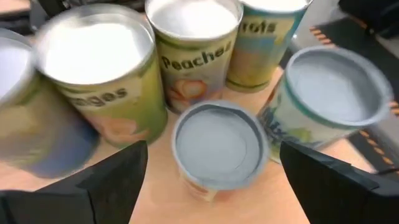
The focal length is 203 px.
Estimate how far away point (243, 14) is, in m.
0.152
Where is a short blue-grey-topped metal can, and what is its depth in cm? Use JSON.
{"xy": [218, 146], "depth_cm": 13.5}
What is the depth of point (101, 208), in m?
0.064
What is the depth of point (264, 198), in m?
0.175
